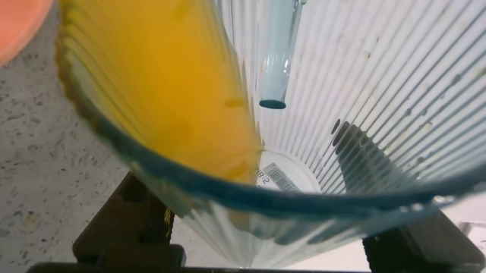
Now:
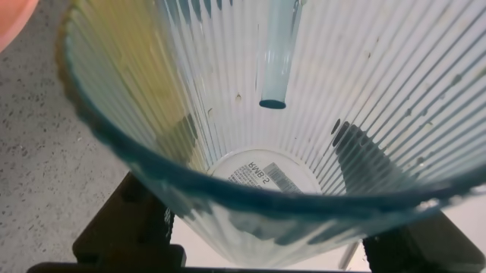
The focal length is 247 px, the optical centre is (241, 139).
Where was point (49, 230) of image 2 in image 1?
hidden
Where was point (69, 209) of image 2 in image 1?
hidden
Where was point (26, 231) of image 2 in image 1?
hidden
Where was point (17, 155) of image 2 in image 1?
[88, 165]
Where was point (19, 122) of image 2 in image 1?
[85, 132]
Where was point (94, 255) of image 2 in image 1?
on the gripper
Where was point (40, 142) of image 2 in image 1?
[107, 150]
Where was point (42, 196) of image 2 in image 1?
hidden
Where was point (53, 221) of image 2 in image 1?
hidden
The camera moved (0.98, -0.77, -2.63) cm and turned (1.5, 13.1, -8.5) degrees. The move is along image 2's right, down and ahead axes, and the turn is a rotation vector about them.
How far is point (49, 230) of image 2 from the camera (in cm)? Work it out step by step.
In image 1: hidden, so can't triangulate
Depth by eye ≈ 21.6 cm
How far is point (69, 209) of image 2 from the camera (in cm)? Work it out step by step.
In image 1: hidden, so can't triangulate
Depth by eye ≈ 23.6 cm
